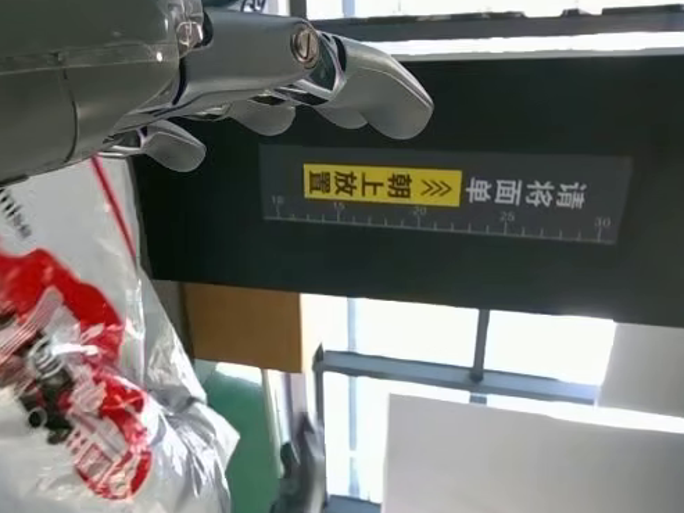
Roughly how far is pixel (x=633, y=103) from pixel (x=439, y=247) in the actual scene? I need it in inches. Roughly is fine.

about 5 inches

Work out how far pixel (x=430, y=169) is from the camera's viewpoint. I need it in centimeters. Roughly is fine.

about 34 centimeters

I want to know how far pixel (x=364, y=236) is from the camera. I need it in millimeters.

about 366 millimeters

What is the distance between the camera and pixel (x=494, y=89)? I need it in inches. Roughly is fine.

about 12 inches

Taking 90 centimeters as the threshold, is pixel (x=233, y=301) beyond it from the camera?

nope

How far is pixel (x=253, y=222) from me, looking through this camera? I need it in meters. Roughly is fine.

about 0.38 meters

